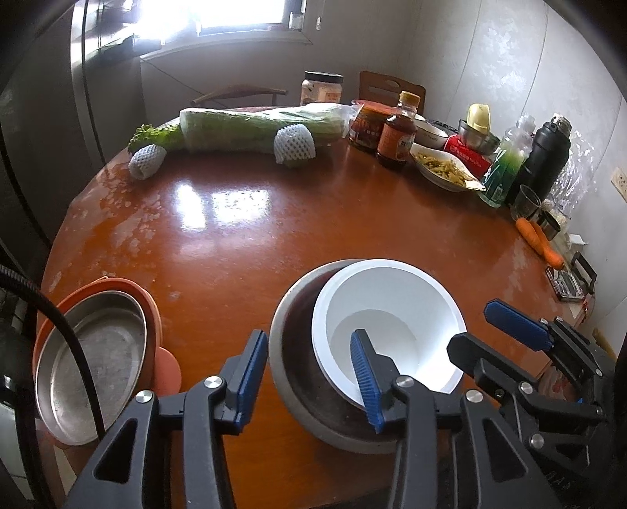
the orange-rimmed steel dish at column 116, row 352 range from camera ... 13.5 centimetres
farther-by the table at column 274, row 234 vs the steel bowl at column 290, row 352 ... 11.8 centimetres
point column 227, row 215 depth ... 27.0 centimetres
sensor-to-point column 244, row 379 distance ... 7.8 centimetres
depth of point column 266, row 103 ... 104.9 centimetres
